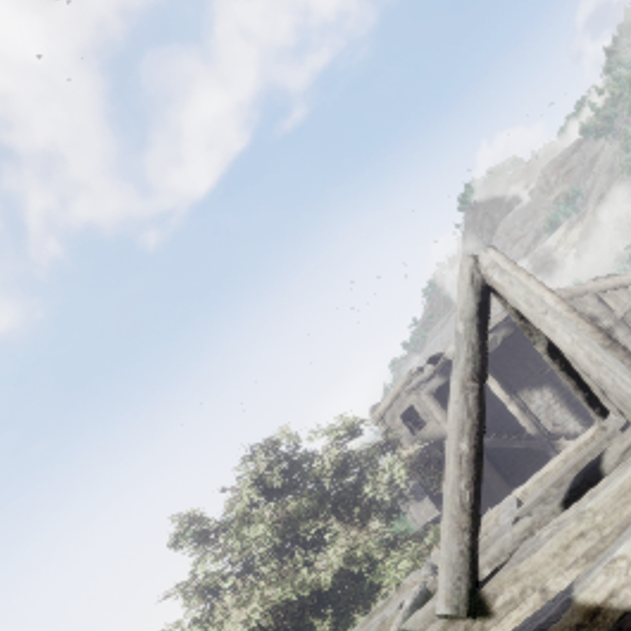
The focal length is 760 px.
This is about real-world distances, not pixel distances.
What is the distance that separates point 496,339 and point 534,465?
5483 millimetres

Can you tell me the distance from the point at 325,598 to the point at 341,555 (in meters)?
1.41

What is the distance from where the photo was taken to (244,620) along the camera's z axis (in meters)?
21.3

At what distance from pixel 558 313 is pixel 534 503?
5027 millimetres

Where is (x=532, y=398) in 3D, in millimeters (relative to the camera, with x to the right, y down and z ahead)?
(8678, 3347, 29290)

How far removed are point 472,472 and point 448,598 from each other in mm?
1481

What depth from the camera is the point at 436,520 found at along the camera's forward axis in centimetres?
3266

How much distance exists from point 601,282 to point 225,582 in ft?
57.6

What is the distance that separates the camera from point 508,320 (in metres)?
27.7

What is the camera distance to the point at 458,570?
27.5 feet

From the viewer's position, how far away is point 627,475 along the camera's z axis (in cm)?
803

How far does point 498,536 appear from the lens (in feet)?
35.4

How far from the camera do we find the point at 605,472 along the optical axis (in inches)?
378

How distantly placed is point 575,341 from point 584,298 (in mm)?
22786

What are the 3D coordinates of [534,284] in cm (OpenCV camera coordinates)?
(265, -35, 888)

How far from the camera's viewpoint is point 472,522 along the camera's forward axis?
864 cm

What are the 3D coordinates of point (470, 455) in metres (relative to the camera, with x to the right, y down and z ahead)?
(1.91, 1.71, 9.00)

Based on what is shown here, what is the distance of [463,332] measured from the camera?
32.3 ft
